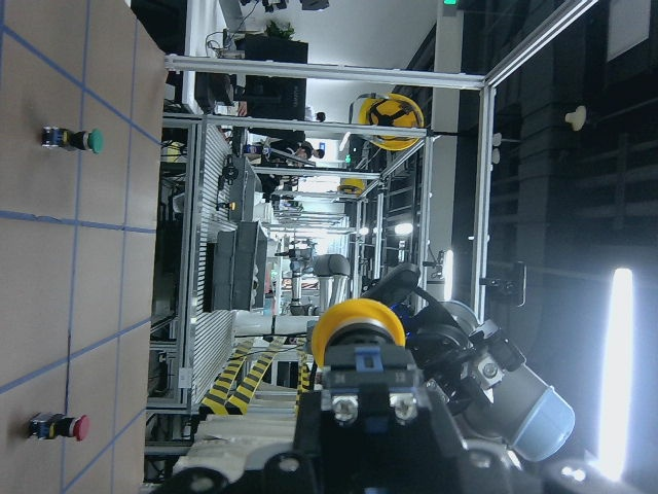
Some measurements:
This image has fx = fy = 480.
Depth to the cap at pixel (359, 324), please. -> 0.6 feet
From this vantage point, how far off is the spot at (125, 377)? -> 3.7 feet
Let me know the depth of the spot at (226, 300). -> 6.7 feet
Where along the depth axis is the spot at (549, 427), counting from the camera? -> 1.6 feet
How far back from the lens is the spot at (2, 243)? -> 2.1 feet
Judging from the image, how far is the spot at (226, 300) from the cap at pixel (359, 324)? -> 6.3 feet
Does the spot at (503, 67) or the spot at (187, 133) sit farther from the camera? -> the spot at (187, 133)
